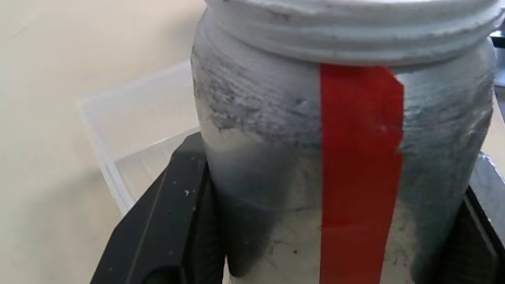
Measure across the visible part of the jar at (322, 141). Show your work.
Actual size ≈ 4.1 cm
Endpoints: (204, 141), (482, 141)
Size in pixels = 482 - 204 = 278 px
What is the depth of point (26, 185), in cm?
24.0
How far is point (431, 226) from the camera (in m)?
0.06
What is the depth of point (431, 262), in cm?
7.0
